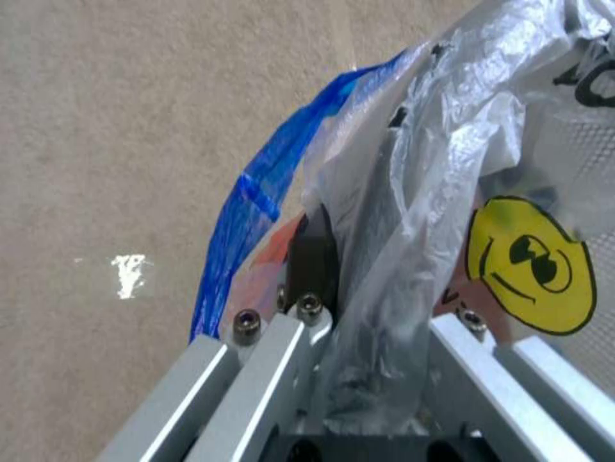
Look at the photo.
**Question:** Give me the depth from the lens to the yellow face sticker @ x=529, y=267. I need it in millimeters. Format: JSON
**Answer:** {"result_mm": 172}

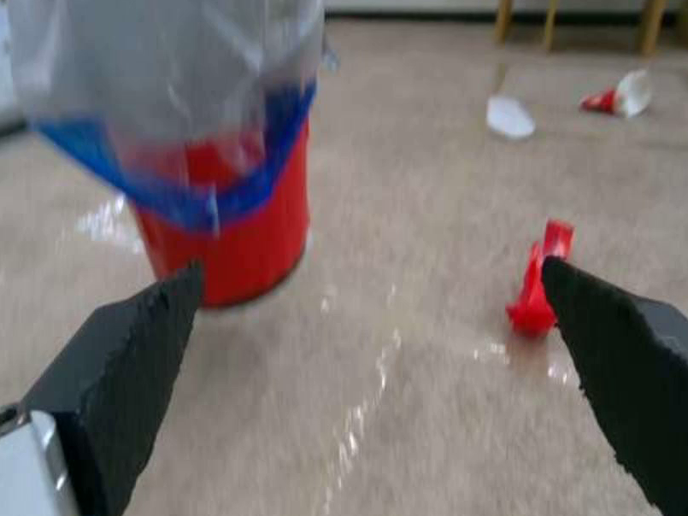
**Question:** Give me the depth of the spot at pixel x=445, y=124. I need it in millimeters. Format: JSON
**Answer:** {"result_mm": 1028}

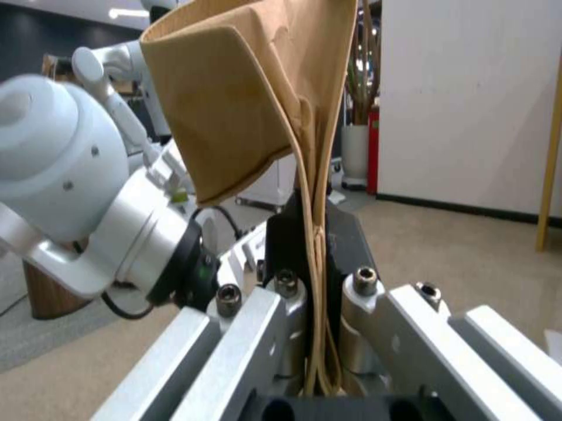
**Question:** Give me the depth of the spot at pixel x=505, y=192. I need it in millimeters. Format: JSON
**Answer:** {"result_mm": 1801}

